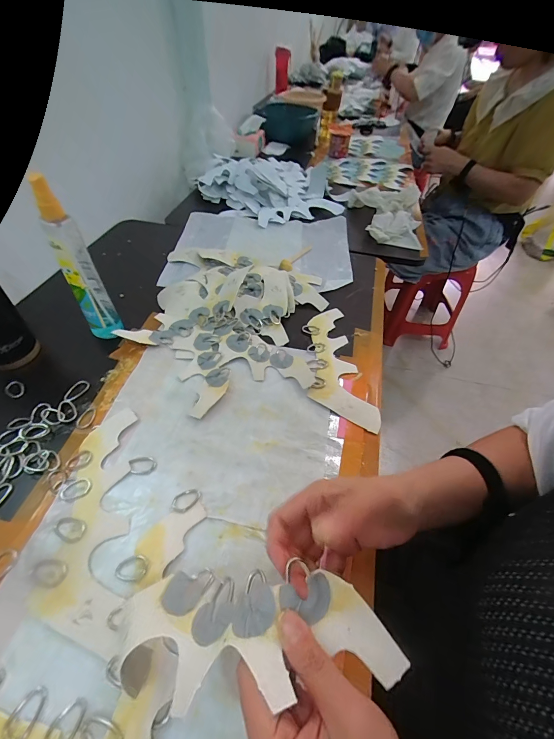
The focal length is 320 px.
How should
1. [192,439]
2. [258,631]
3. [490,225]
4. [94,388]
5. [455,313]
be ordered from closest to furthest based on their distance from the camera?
[258,631] < [192,439] < [94,388] < [490,225] < [455,313]

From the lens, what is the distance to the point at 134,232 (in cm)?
71.1

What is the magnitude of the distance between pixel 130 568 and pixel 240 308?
14.31 inches

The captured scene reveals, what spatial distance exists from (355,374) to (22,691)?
1.439 ft

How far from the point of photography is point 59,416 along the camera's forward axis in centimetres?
39.6

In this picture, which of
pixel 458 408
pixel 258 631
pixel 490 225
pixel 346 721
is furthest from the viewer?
pixel 458 408

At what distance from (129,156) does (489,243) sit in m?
1.275

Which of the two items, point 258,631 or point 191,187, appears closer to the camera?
point 258,631

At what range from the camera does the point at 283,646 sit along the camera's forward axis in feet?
0.606

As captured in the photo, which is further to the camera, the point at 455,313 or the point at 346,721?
the point at 455,313

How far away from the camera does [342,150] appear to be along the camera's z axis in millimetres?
1079

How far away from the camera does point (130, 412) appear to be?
1.290ft

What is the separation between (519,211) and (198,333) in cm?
132.8

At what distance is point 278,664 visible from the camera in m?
0.180

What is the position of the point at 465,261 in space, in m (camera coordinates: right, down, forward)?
(0.727, -0.416, 1.236)

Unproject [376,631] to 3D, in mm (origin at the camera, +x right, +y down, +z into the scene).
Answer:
(61, 160, 196)

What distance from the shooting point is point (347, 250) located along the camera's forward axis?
0.678 m

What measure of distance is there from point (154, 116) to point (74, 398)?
0.849 meters

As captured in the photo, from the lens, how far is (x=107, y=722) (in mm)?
227

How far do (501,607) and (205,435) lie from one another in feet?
0.980

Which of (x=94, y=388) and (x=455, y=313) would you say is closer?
(x=94, y=388)

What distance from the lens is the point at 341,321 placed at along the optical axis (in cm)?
53.1

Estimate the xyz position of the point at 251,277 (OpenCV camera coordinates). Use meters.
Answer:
(-0.045, -0.162, 0.568)
